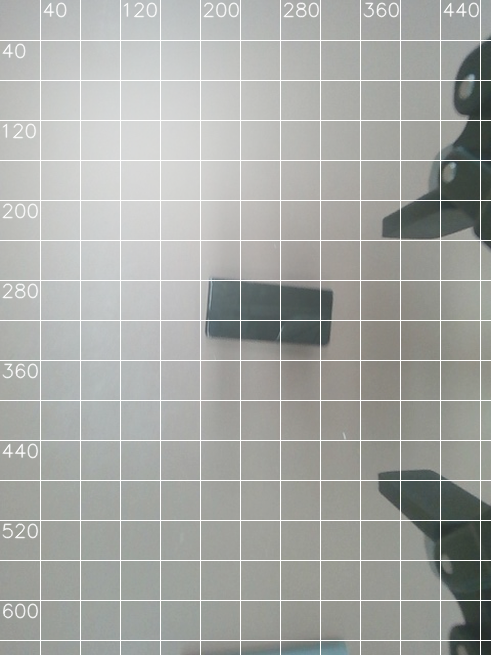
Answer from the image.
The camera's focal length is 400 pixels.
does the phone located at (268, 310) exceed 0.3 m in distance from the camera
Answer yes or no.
Yes.

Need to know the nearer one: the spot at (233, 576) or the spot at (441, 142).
The spot at (233, 576).

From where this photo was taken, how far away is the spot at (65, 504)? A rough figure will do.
0.44 m.

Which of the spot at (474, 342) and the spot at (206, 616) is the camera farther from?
The spot at (474, 342).

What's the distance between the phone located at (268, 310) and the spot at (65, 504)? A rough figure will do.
0.32 m.

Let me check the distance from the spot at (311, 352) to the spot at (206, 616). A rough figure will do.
0.34 m.

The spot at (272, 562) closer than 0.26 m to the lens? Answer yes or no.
No.

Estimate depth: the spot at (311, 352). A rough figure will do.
0.50 m.

